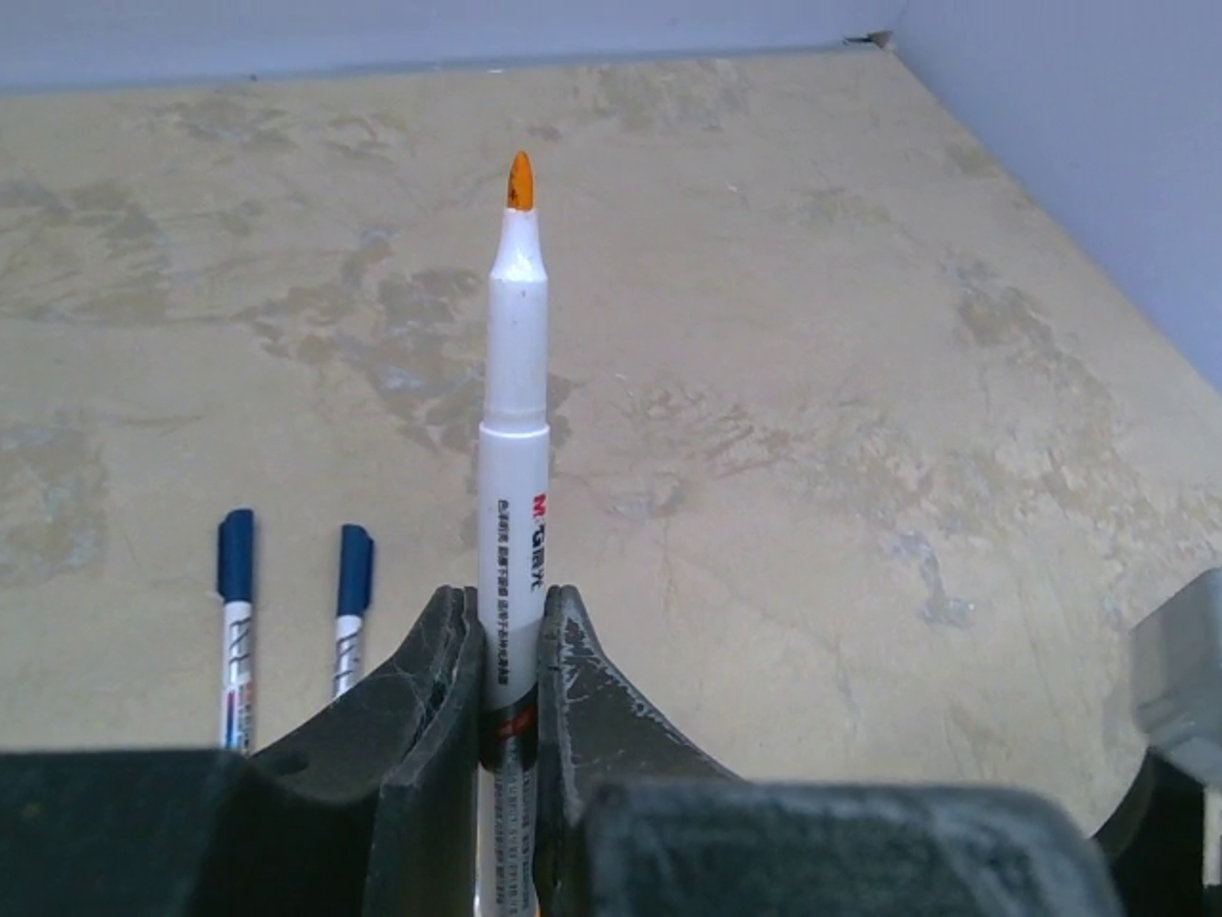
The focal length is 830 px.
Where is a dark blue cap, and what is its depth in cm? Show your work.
Pixel: (235, 533)
Edges: (236, 511), (236, 600)
Apparent size = 600 − 511 = 89 px
Actual size ≈ 3.8 cm
Distance = focal length × actual size / apparent size = 830 × 3.8 / 89 = 35.4 cm
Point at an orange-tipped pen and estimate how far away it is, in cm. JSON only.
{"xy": [522, 195], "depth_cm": 10.9}
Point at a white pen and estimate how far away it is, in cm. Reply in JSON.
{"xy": [510, 591], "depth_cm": 11.8}
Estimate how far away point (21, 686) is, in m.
0.30
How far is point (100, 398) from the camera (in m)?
0.37
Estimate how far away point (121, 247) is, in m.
0.41
